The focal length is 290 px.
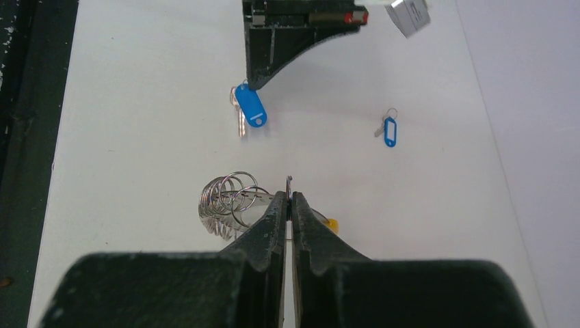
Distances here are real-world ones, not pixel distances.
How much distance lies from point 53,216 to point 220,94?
190mm

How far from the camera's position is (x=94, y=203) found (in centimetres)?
24.5

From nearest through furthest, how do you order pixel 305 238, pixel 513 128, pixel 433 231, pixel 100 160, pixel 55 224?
pixel 305 238 < pixel 55 224 < pixel 100 160 < pixel 433 231 < pixel 513 128

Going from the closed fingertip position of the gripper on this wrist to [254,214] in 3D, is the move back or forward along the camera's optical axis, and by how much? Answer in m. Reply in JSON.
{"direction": "forward", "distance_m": 0.158}

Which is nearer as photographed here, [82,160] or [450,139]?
[82,160]

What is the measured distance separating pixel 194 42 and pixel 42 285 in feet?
0.878

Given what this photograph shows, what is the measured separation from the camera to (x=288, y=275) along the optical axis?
0.067 m

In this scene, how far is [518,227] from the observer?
539 millimetres

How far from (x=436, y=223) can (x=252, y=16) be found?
0.386 meters

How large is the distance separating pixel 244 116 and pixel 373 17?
0.332m

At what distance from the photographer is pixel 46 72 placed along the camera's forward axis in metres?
0.264

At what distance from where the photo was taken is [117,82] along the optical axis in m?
0.283

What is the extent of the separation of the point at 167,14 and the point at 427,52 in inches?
18.30

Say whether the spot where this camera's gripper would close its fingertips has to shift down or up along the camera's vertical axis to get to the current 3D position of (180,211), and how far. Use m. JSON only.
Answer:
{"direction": "down", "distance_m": 0.027}

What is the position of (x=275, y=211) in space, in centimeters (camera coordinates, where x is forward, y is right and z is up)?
(11.2, -0.6, -1.8)

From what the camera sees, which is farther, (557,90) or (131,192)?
(557,90)

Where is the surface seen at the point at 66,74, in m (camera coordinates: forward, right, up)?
(0.268, -0.208, 0.083)

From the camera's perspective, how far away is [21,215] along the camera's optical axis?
0.229 m

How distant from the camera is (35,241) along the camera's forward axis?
227 millimetres

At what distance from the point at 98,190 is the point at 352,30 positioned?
256 millimetres

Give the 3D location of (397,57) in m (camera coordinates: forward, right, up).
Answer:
(0.512, 0.182, 0.187)

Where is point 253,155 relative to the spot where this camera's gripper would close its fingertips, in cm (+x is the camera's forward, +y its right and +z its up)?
(17.9, -4.2, 2.7)

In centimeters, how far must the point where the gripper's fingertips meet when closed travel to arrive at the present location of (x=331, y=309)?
11.6

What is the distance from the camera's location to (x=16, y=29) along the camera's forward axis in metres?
0.256

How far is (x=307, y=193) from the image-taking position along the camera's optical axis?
0.347 metres

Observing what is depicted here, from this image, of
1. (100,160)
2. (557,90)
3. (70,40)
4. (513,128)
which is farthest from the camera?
(513,128)

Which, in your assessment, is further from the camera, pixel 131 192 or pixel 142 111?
pixel 142 111
